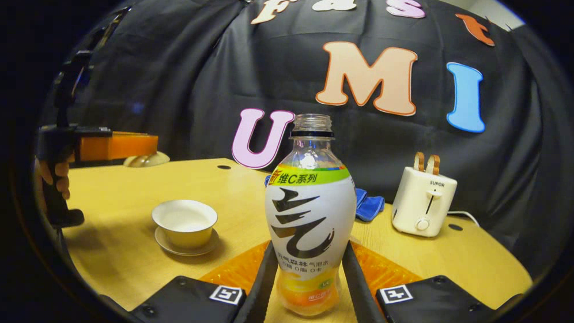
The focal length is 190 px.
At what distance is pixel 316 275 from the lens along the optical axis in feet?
0.374

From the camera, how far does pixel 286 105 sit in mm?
758

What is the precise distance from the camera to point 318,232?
0.336 ft

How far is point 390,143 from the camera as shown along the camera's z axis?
1.935 ft

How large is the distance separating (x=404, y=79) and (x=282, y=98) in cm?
51.8

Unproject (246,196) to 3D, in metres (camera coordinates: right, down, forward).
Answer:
(-0.120, 0.114, 0.523)

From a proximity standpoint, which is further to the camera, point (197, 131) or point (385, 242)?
point (197, 131)

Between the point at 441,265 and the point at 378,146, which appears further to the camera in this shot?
the point at 378,146

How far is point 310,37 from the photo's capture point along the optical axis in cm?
65.9

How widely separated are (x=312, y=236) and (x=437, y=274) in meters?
0.316

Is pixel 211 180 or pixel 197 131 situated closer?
pixel 211 180

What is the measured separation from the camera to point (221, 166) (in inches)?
32.80

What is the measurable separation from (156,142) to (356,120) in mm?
614

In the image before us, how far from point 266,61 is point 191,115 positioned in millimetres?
542

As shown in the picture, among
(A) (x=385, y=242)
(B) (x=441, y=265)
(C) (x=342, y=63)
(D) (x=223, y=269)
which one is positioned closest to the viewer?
(D) (x=223, y=269)

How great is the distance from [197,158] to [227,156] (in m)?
0.206

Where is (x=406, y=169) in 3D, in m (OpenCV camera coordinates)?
(0.366, 0.027, 0.482)

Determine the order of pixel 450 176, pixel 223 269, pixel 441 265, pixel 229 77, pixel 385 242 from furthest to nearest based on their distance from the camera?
1. pixel 229 77
2. pixel 450 176
3. pixel 385 242
4. pixel 441 265
5. pixel 223 269

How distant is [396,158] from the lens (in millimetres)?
588

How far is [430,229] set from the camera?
319 mm

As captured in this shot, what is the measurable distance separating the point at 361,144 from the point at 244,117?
541mm

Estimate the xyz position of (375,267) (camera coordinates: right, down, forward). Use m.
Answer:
(0.053, 0.077, 0.089)

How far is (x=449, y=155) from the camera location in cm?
47.6
